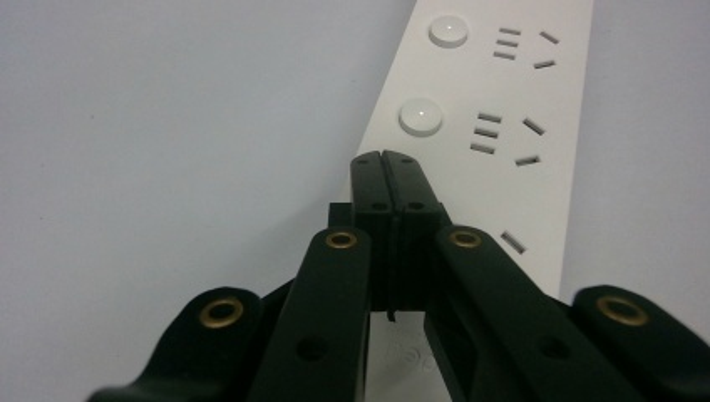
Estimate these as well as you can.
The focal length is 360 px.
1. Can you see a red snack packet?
No.
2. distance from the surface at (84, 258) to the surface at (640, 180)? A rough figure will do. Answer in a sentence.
The distance is about 0.23 m.
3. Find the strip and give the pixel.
(503, 101)
